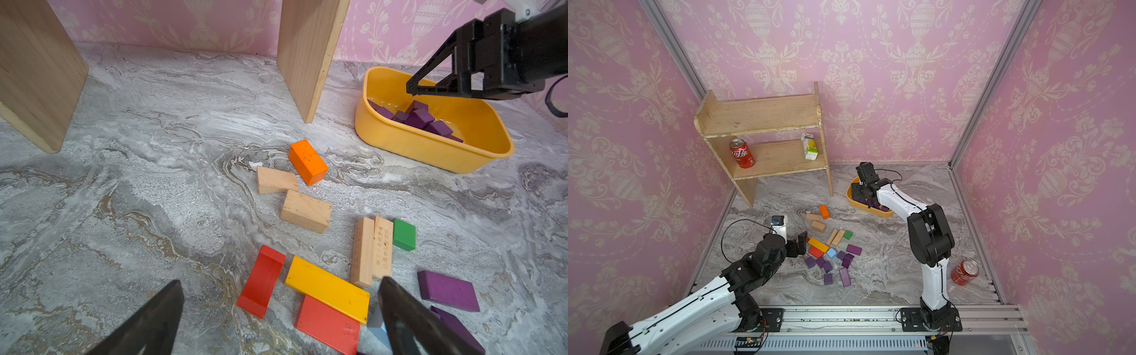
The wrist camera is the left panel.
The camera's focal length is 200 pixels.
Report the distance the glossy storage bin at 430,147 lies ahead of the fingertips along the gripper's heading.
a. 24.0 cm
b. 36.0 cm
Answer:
a
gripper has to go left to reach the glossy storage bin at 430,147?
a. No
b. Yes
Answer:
a
